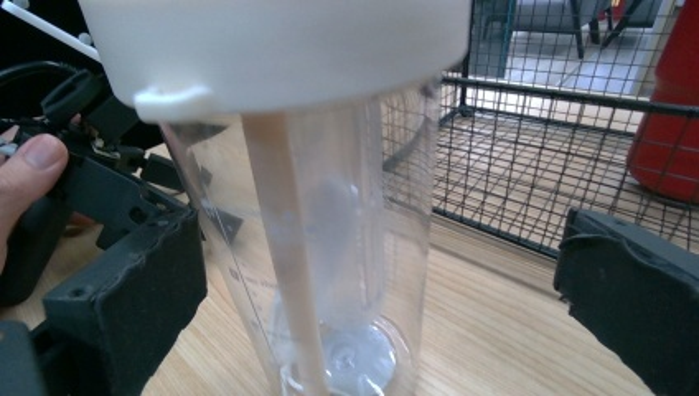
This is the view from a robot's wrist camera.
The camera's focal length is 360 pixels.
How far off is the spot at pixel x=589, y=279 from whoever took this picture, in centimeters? 7.9 centimeters
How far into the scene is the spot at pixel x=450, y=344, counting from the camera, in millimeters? 175 millimeters
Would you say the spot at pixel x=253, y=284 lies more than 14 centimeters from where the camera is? No
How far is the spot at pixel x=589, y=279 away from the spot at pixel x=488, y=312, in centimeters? 11.8 centimeters
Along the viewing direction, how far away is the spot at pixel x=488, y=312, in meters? 0.188 meters
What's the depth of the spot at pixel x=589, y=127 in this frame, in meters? 0.351 meters
